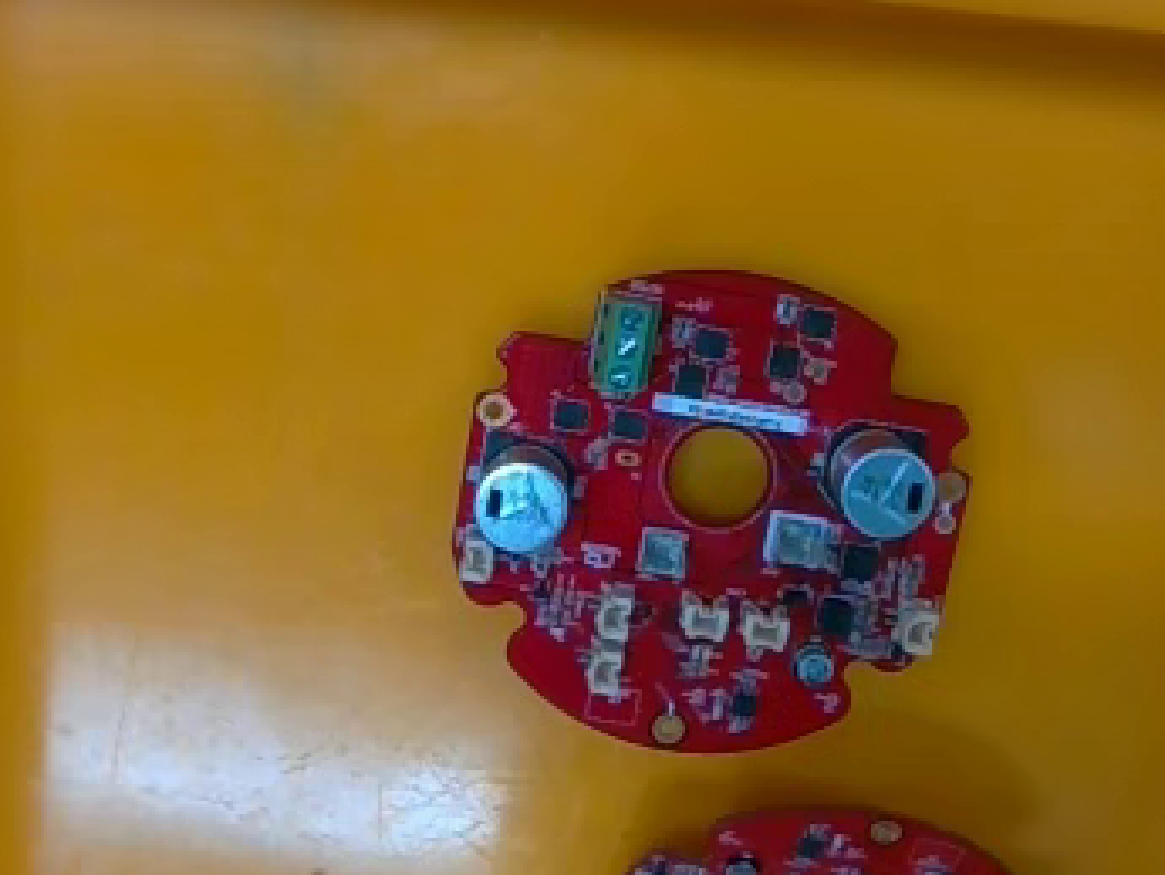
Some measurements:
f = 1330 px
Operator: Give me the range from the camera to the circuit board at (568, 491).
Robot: 23.9 cm
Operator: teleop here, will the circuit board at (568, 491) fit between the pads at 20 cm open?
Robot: Yes
